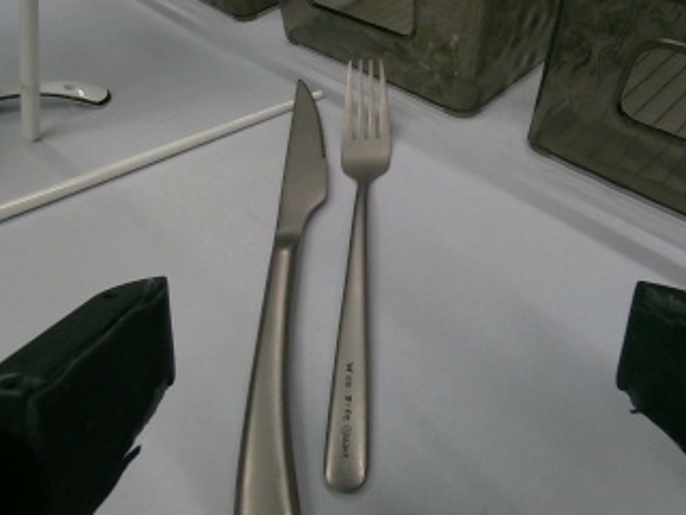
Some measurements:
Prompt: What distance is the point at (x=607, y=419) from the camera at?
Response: Estimated at 136 millimetres.

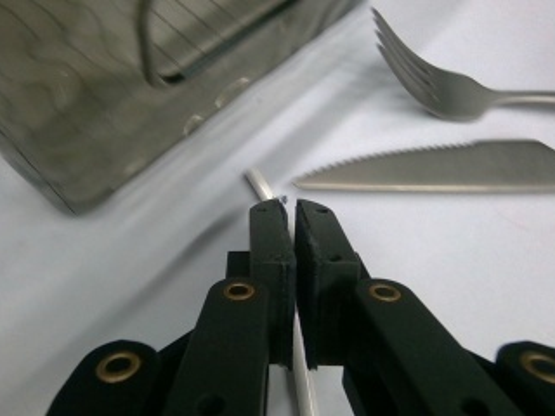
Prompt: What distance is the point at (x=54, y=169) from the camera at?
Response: Estimated at 84 millimetres.

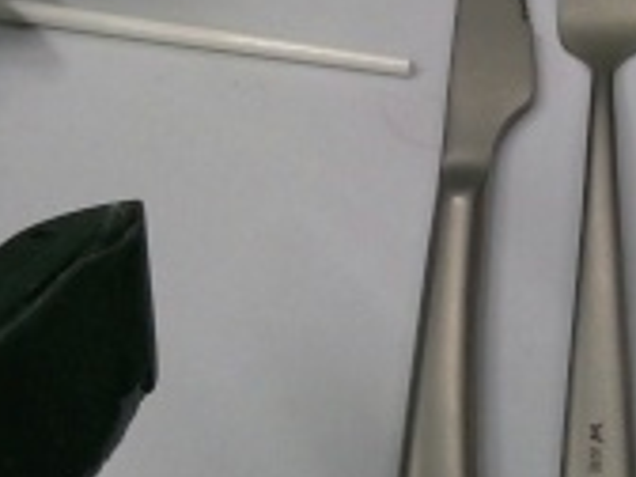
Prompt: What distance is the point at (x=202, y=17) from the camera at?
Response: Estimated at 240 millimetres.

